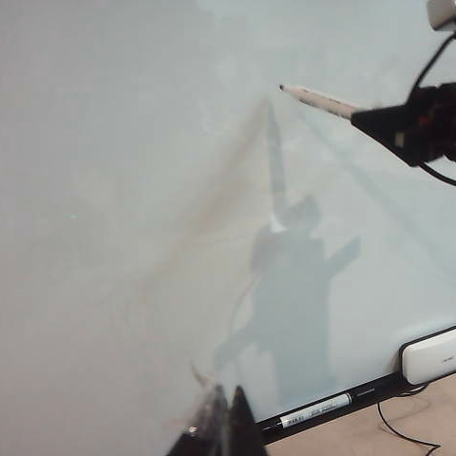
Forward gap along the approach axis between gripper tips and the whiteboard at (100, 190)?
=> 33 cm
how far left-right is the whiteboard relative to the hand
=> Left: 16 cm
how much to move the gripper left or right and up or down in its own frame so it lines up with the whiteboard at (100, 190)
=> Left: 16 cm, then down: 10 cm
